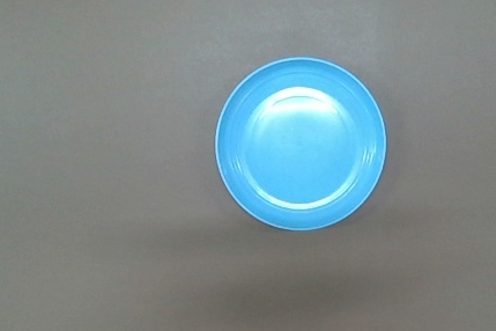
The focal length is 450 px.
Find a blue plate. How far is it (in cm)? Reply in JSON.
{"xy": [300, 129], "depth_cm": 53.2}
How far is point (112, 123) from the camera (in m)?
0.538
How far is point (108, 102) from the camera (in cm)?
53.3
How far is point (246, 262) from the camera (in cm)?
57.6
